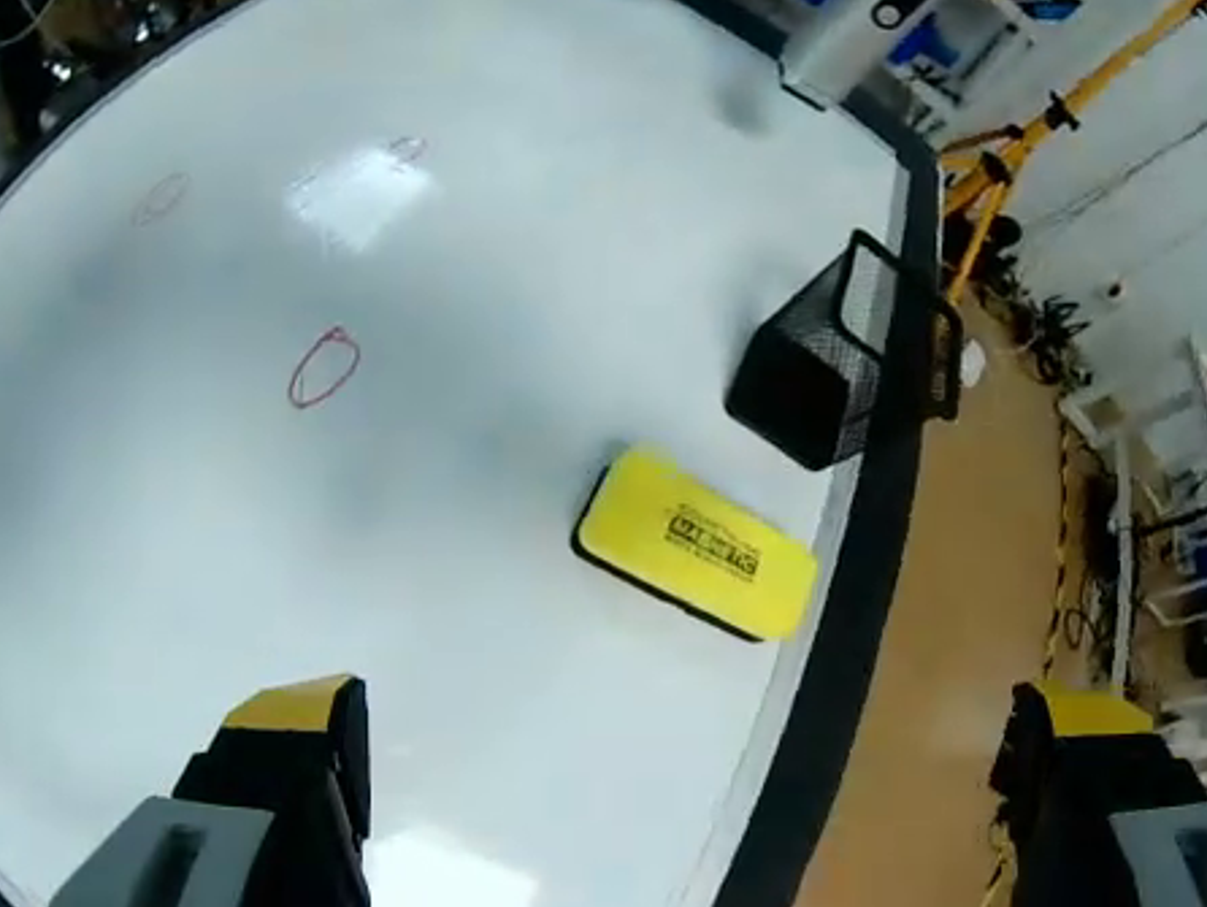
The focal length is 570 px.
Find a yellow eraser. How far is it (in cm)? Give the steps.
Pixel: (656, 526)
Endpoints: (674, 599), (727, 502)
Span in pixels = sqrt((727 - 674)^2 + (599 - 502)^2) = 111 px
Real span: about 4.9 cm
Distance = focal length * real span / span in pixels = 570 * 4.9 / 111 = 25.2 cm
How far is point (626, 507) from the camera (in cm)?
23.6
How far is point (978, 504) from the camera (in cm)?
163.7
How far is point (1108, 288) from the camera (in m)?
2.098
